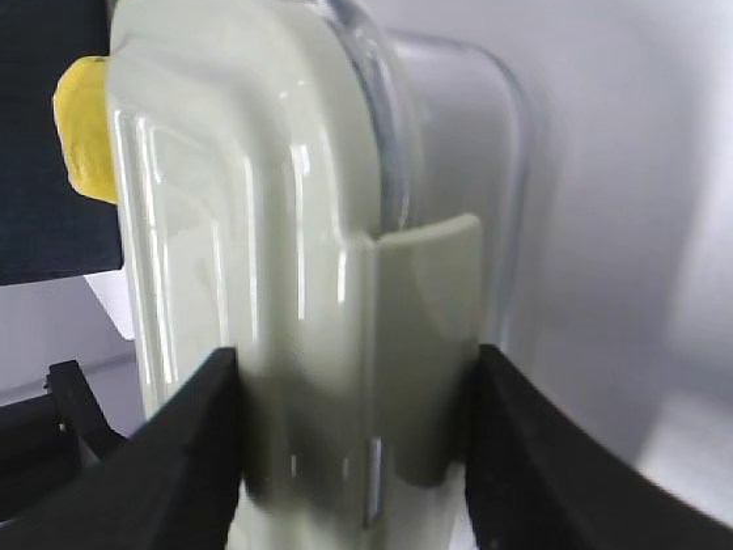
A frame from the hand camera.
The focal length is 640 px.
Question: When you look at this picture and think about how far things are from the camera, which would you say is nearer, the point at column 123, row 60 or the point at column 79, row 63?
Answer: The point at column 123, row 60, by the look of it.

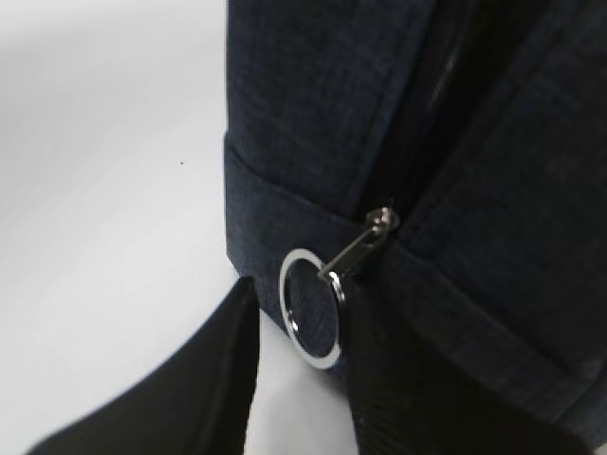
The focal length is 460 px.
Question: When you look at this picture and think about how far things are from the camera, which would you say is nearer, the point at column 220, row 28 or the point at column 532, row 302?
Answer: The point at column 532, row 302, by the look of it.

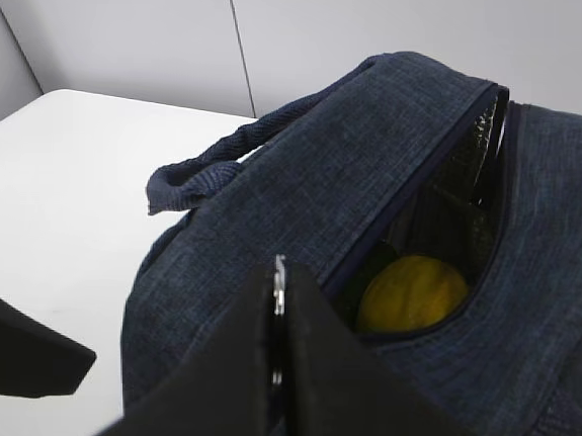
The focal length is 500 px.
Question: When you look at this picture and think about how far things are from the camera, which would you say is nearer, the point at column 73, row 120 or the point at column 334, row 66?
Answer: The point at column 334, row 66, by the look of it.

